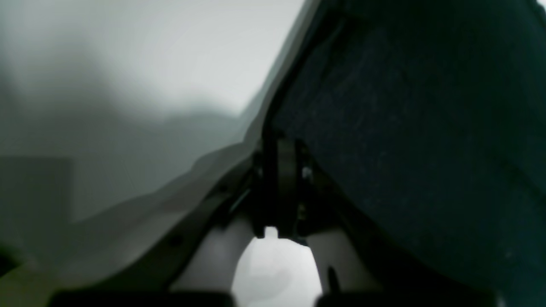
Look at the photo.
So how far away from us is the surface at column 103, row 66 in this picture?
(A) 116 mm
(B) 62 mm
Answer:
A
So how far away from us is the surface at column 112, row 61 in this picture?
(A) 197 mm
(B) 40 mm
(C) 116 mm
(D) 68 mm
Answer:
C
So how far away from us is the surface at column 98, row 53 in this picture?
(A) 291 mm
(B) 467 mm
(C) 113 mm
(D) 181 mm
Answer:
C
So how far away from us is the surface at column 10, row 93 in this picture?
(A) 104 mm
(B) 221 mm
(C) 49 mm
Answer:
A
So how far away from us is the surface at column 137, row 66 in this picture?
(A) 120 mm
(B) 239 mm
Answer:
A
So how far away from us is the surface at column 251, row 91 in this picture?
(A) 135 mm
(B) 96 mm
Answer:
A
